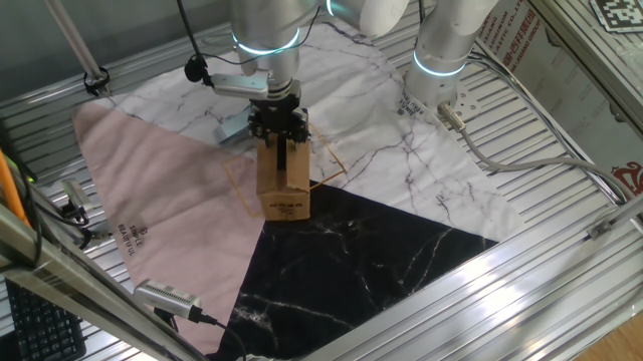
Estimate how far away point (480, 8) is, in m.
0.912
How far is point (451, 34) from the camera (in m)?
0.974
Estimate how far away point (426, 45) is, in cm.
103.7
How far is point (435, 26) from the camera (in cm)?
98.6
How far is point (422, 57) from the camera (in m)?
1.071
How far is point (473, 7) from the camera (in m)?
0.897
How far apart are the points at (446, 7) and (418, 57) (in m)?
0.171
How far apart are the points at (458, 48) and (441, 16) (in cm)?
9.0
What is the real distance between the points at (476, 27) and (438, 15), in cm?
8.6
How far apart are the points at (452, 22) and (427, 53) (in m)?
0.113
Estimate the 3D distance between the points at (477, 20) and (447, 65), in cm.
13.0
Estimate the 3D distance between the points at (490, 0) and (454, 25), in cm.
8.0
